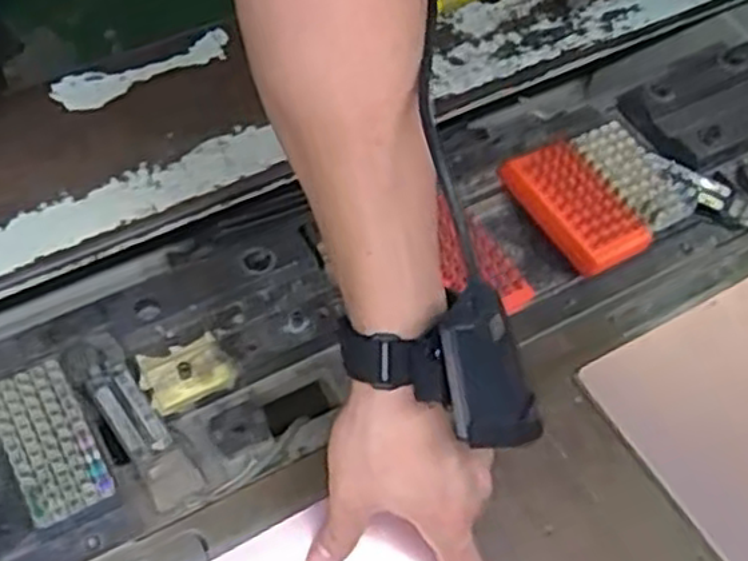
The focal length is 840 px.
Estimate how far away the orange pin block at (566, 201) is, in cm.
64.7
